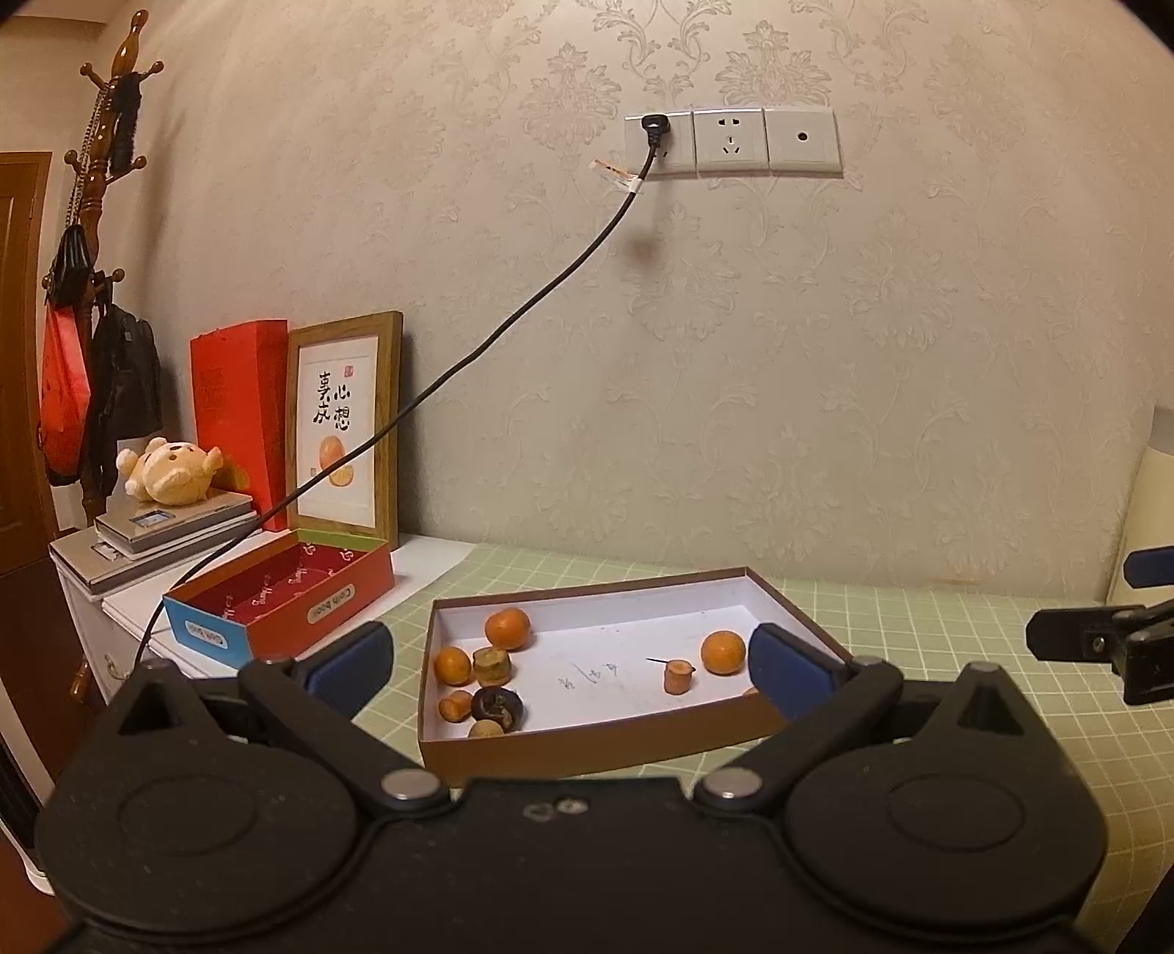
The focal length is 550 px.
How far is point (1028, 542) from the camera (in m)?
0.502
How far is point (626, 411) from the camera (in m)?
0.670
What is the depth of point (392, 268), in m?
0.746
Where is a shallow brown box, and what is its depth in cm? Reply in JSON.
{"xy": [560, 687], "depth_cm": 44.1}
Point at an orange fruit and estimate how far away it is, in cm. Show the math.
Location: (507, 630)
Opposite edges: (486, 637), (530, 623)
Apparent size = √((530 - 486)² + (637 - 623)²) = 46 px
True size ≈ 4.2 cm
Depth = focal length · true size / apparent size = 550 · 4.2 / 46 = 50.2 cm
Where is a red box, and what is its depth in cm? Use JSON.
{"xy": [238, 365], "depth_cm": 79.4}
